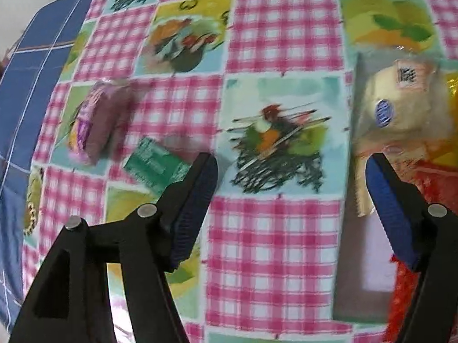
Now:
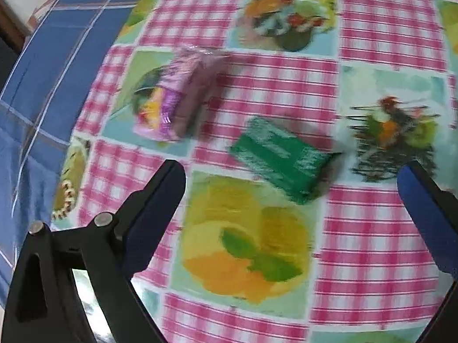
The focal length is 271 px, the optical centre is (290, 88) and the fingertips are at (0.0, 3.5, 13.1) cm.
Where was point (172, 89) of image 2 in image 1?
[83, 120]
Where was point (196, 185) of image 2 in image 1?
[110, 199]
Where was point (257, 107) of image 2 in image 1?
[153, 127]
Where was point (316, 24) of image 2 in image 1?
[207, 42]
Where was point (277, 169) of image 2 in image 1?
[156, 183]
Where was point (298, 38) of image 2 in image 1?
[191, 58]
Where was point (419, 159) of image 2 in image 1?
[304, 168]
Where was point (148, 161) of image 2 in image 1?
[80, 181]
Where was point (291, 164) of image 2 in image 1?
[168, 178]
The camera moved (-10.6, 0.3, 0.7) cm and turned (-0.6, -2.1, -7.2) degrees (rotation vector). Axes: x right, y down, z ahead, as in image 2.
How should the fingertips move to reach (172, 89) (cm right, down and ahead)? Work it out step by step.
Match in image 1: (83, 120)
Lens distortion: too large to triangulate
Estimated depth ≈ 22.1 cm
Right of the camera ≈ -10.3 cm
Down from the camera ≈ 0.2 cm
Offset = (right, down, depth) - fingertips = (-10.3, 0.2, 22.1) - (0.0, 3.5, 13.1) = (-10.3, -3.3, 9.0) cm
Would closing now pinch that exact spot? no
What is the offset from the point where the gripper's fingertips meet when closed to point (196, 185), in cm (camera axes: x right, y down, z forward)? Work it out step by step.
Match in image 1: (110, 199)
Lens distortion: too large to triangulate
Estimated depth ≈ 21.7 cm
Right of the camera ≈ -8.3 cm
Down from the camera ≈ 8.6 cm
Offset = (right, down, depth) - fingertips = (-8.3, 8.6, 21.7) - (0.0, 3.5, 13.1) = (-8.3, 5.1, 8.6) cm
Would closing now pinch that exact spot? no
